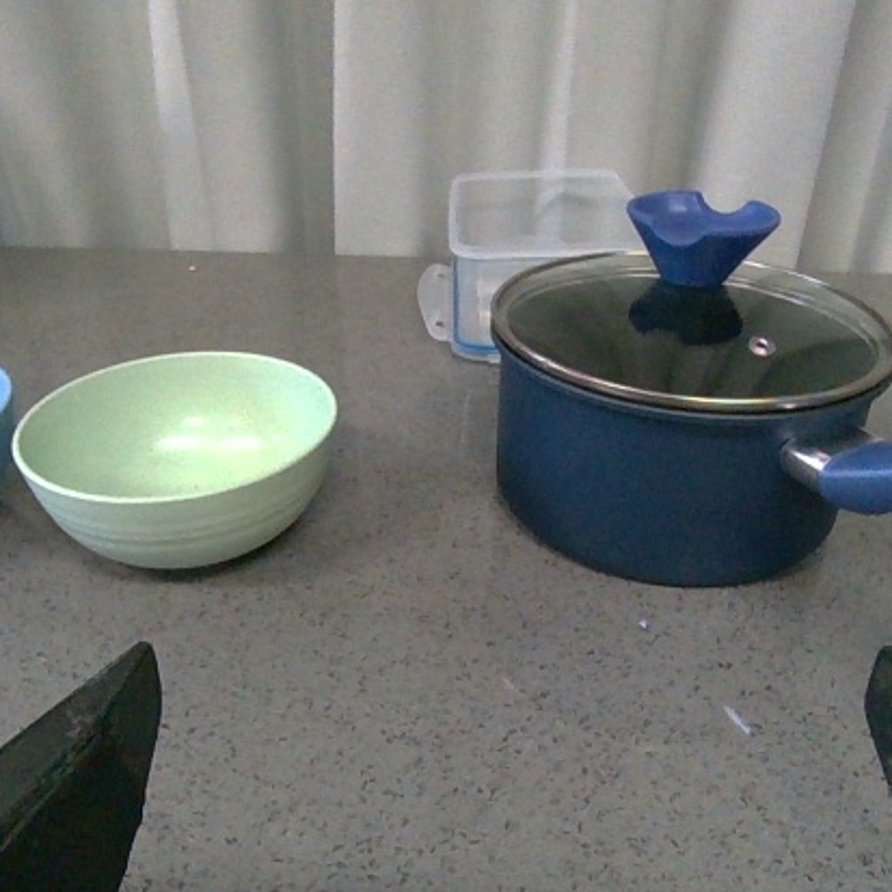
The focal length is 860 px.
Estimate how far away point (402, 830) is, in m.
0.256
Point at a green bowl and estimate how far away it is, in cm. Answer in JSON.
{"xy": [173, 463], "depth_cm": 41.7}
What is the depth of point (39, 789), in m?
0.074
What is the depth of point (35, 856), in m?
0.073
